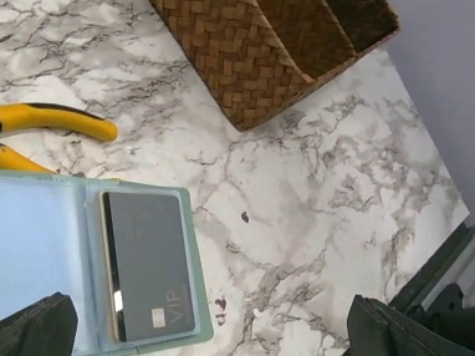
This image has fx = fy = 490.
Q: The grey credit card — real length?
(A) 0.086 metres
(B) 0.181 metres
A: (A)
